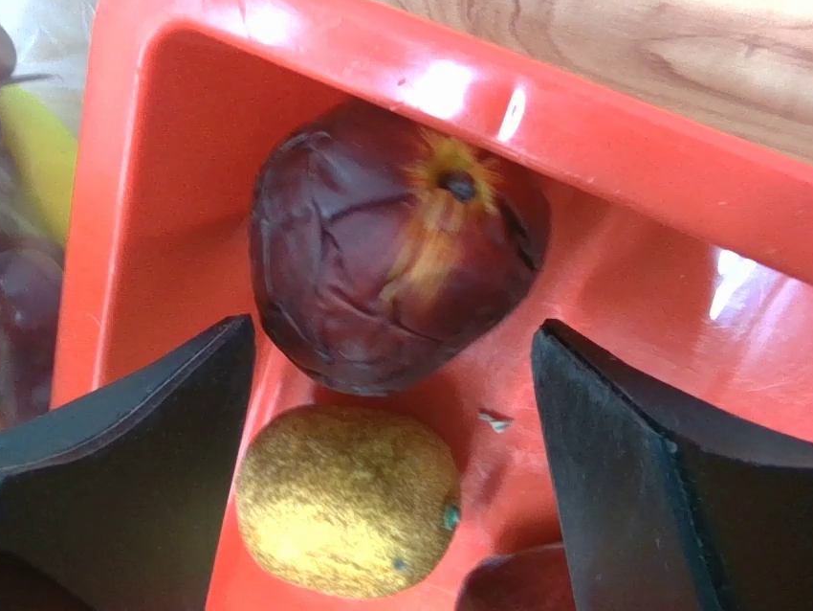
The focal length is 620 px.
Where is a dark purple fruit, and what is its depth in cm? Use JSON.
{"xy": [390, 260], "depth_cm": 11.9}
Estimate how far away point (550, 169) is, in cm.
8.9
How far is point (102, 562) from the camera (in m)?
0.076
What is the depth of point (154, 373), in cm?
10.9
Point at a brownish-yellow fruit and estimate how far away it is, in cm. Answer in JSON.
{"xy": [347, 496], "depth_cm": 15.8}
